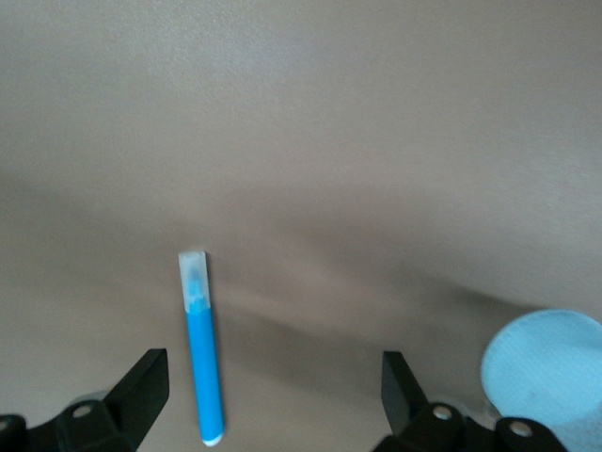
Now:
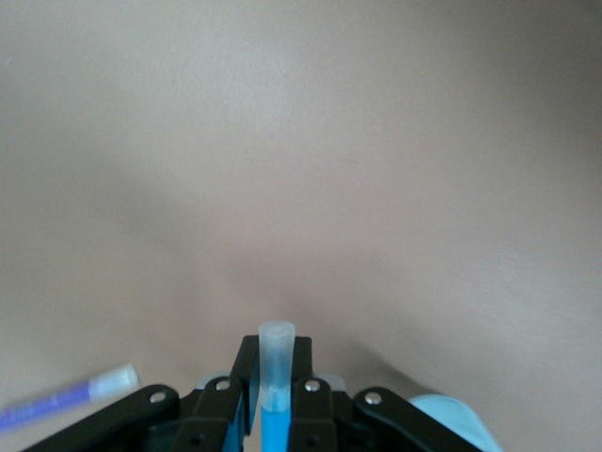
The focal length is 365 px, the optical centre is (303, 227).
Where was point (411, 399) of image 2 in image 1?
[511, 326]
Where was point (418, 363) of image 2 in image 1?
[510, 277]
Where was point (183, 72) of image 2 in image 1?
out of view
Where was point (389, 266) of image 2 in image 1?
[441, 155]
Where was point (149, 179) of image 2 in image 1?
[77, 132]
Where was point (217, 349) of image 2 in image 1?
[242, 329]
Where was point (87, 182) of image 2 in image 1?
[1, 161]
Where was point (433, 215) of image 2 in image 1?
[489, 60]
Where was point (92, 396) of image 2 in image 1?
hidden
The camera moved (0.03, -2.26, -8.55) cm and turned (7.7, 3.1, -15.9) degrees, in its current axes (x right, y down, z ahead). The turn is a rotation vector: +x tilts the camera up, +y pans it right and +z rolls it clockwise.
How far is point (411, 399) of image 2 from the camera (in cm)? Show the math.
In image 1: (511, 326)
Lens distortion: small
Corrected for the turn = (511, 326) rotated by (-7.7, -3.1, 15.9) degrees = (454, 430)
Parallax in x = 454 − 411 = 43 px
Pixels from centre = 454 − 303 = 151 px
Depth = (focal length × move right − pixels from centre × move ahead) / parallax = (365 × 0.03 − 151 × (-8.55)) / 43 = (10.95 − (-1291.05)) / 43 = 1302 / 43 = 30.3 cm
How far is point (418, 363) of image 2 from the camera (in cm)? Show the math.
In image 1: (510, 277)
Lens distortion: small
Corrected for the turn = (510, 277) rotated by (-7.7, -3.1, 15.9) degrees = (464, 379)
Parallax in x = 464 − 418 = 46 px
Pixels from centre = 464 − 303 = 161 px
Depth = (focal length × move right − pixels from centre × move ahead) / parallax = (365 × 0.03 − 161 × (-8.55)) / 46 = (10.95 − (-1376.55)) / 46 = 1387.5 / 46 = 30.2 cm
